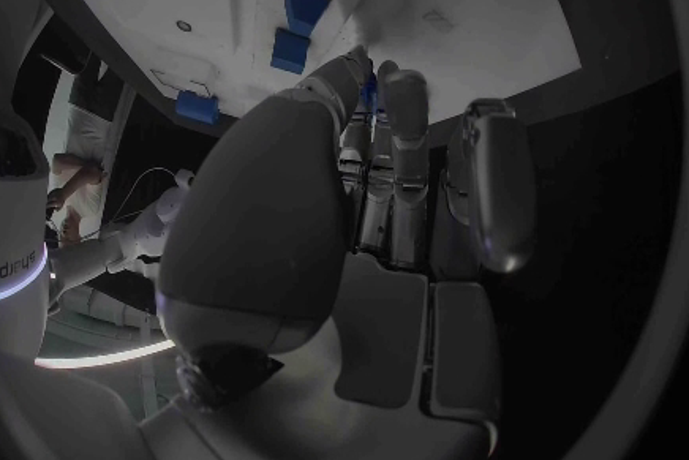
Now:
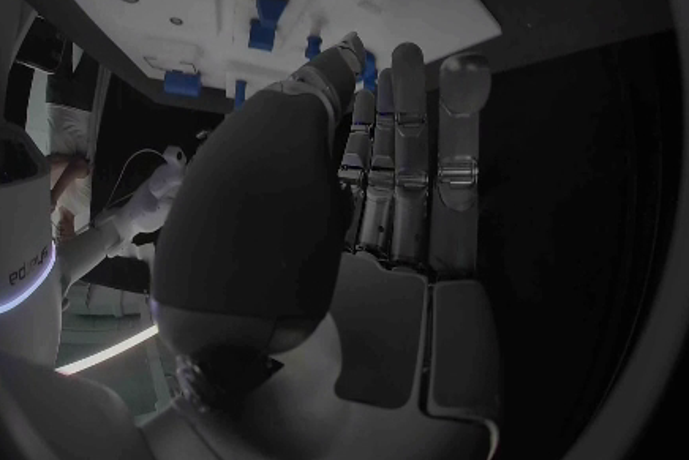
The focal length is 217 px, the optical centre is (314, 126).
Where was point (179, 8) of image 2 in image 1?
[186, 10]
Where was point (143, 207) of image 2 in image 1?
[147, 230]
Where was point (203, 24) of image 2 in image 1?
[216, 33]
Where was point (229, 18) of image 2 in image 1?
[250, 28]
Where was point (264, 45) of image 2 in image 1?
[293, 65]
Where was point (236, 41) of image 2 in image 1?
[256, 61]
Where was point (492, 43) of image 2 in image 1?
[563, 79]
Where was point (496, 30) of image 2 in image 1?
[577, 63]
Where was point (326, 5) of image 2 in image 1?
[378, 15]
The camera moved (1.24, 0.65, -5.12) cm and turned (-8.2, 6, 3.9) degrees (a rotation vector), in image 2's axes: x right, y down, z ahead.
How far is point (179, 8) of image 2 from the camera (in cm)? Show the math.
Match in image 1: (186, 10)
Lens distortion: too large to triangulate
Estimated depth ≈ 15.5 cm
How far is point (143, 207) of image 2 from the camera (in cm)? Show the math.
Match in image 1: (147, 230)
Lens distortion: too large to triangulate
Estimated depth ≈ 47.2 cm
